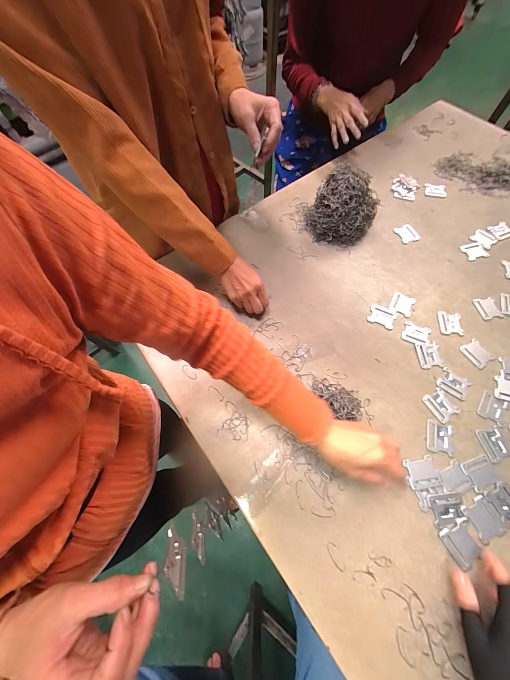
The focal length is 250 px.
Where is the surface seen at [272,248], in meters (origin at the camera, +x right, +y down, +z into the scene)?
(0.043, -0.227, 0.631)

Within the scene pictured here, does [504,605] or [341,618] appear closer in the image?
[504,605]

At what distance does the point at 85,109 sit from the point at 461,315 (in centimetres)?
72.4

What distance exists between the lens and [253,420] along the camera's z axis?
0.451 m

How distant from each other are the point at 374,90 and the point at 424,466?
108.2cm

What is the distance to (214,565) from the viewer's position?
1012 mm

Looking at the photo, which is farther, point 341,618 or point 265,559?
point 265,559

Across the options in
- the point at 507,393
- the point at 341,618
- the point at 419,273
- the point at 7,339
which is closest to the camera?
the point at 7,339

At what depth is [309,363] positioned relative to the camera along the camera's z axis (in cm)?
49.4

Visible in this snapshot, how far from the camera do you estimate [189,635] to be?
954mm

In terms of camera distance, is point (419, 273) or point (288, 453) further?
point (419, 273)

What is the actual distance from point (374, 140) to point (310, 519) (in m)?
1.093

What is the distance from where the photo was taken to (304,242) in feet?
2.083

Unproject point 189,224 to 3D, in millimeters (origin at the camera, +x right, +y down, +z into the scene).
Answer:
(-108, -191, 420)

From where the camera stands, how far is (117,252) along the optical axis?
0.634ft

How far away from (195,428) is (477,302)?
643 mm

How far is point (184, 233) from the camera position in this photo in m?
0.430

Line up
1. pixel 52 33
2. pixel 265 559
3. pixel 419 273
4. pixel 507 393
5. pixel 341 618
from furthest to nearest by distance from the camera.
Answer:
pixel 265 559 → pixel 419 273 → pixel 507 393 → pixel 341 618 → pixel 52 33

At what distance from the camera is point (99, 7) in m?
0.274

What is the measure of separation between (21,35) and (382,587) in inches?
31.24

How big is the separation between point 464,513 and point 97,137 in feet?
2.441

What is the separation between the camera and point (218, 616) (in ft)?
3.124

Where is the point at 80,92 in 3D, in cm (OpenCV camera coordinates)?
(-20.8, -29.4, 30.2)
